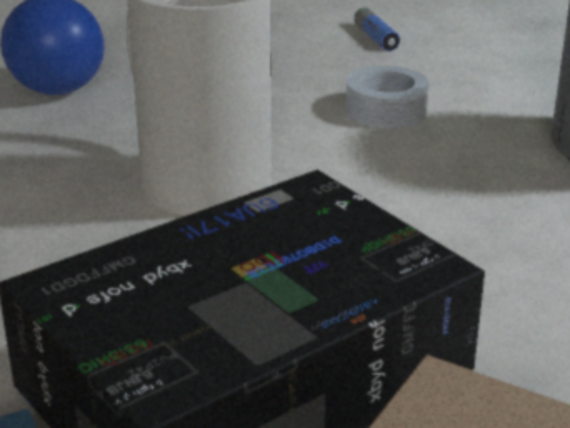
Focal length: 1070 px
Looking at this photo, is the box at (x=234, y=342) farther from the camera than the spot at pixel (x=554, y=30)?
=> no
depth from camera for the battery at (x=377, y=29)
=> 71.9 centimetres
The spot at pixel (x=545, y=162) closer than 100 centimetres to the lens?
=> yes
Judge whether the spot at pixel (x=290, y=237) lies more than 70 centimetres away from the camera.
=> no
Find the depth of the spot at pixel (x=524, y=372).
=> 42.2 centimetres
Which one is closer to the lens, the spot at pixel (x=220, y=142) or the spot at pixel (x=275, y=373), in this image?
=> the spot at pixel (x=275, y=373)
Estimate how far the battery at (x=377, y=29) lies from the spot at pixel (x=554, y=30) in the physical scene.
=> 13.6 centimetres
